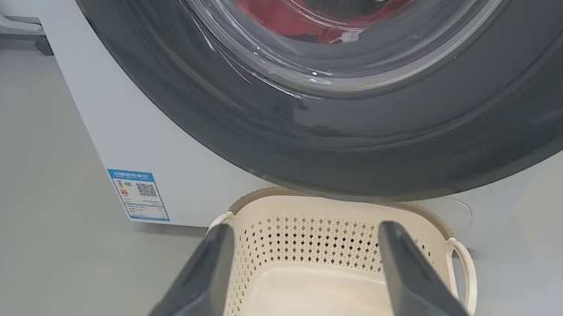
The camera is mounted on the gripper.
real distance the surface at (275, 119) to the surface at (526, 215) - 53 centimetres
depth of the surface at (214, 98) - 39 centimetres
range the surface at (77, 229) to the surface at (214, 98) - 39 centimetres
lens-to-surface at (150, 150) distance - 49 centimetres
closer: the surface at (77, 229) or the surface at (275, 119) - the surface at (275, 119)
the surface at (526, 215) camera range - 63 centimetres
depth at the surface at (173, 267) - 55 centimetres
the surface at (480, 264) depth value - 55 centimetres
